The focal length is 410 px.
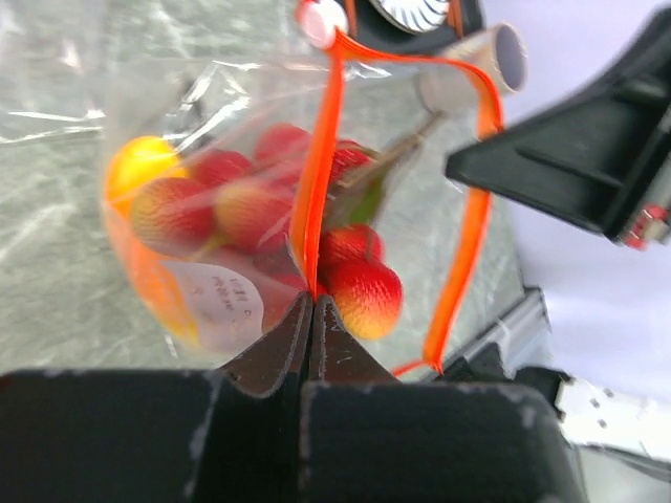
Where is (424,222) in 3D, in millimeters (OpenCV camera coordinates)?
(124, -43, 566)

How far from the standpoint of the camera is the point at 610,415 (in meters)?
0.437

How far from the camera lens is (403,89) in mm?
550

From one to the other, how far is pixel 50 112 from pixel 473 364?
23.07 inches

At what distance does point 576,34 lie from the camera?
0.612m

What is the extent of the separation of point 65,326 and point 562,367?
839mm

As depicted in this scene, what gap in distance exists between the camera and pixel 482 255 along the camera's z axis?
2.166ft

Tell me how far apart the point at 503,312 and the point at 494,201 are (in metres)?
0.190

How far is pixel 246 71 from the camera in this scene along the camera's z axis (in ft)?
1.315

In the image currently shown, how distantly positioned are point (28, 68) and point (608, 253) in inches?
31.09

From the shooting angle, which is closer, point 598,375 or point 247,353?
point 247,353

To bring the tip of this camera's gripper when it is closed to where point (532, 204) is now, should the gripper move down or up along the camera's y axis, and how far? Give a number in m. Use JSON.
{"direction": "up", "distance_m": 0.042}

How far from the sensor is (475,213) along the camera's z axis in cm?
22.7

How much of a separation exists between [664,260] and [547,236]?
172 millimetres

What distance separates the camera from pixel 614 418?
17.08 inches

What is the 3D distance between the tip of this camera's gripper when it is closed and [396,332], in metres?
0.391

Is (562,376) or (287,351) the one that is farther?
(562,376)

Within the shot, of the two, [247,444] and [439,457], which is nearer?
[439,457]

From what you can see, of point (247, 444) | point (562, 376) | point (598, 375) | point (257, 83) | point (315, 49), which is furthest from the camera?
point (598, 375)

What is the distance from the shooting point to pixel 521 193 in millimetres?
203

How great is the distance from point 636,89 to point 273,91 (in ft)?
1.077

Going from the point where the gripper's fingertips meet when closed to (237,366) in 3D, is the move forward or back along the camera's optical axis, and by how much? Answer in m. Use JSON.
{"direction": "back", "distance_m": 0.068}

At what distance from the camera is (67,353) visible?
29.7 centimetres

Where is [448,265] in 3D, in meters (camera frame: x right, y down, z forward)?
(0.166, 0.017, 0.597)

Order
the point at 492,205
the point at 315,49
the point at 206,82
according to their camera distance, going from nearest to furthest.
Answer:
the point at 206,82, the point at 315,49, the point at 492,205

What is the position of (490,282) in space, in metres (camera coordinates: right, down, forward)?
(0.256, 0.046, 0.671)

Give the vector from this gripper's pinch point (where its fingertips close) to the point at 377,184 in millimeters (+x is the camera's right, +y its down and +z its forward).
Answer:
(26, -49, 39)
